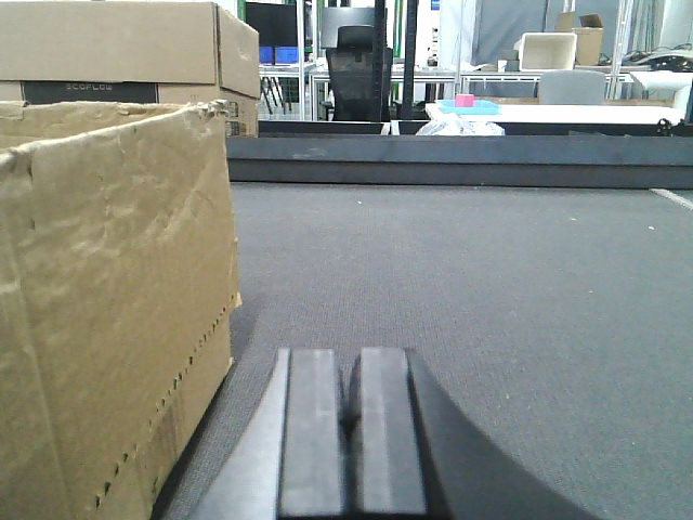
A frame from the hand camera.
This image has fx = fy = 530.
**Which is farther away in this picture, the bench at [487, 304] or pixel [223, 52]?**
pixel [223, 52]

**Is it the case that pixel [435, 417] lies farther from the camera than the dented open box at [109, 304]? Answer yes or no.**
no

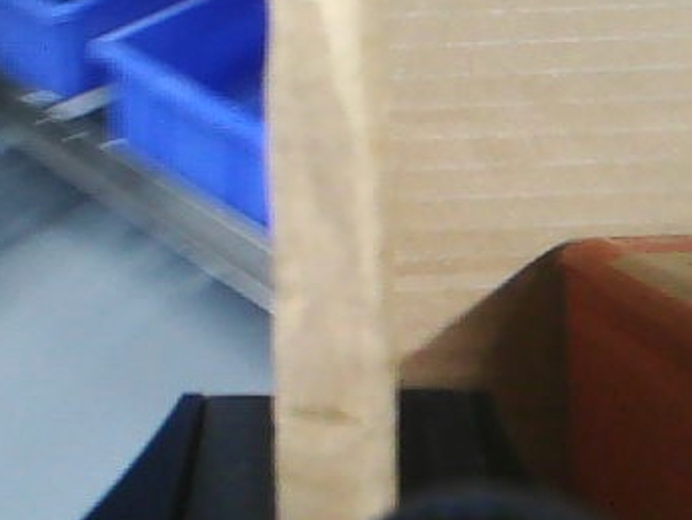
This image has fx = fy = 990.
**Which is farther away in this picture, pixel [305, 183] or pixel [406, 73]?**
pixel [406, 73]

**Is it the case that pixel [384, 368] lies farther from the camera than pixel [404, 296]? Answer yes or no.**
no

